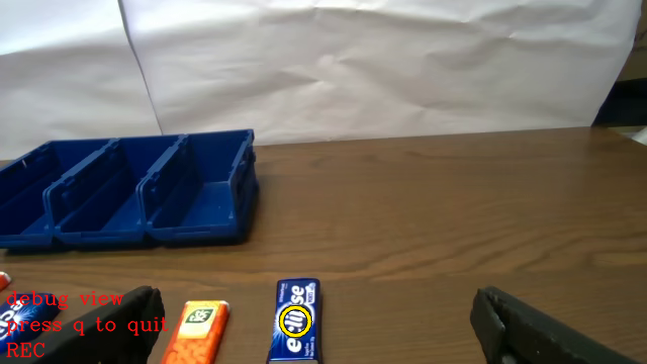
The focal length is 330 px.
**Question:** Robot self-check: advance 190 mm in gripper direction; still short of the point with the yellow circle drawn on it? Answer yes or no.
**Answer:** No

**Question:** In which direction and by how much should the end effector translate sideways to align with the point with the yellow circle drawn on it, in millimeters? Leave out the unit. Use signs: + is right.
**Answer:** -23

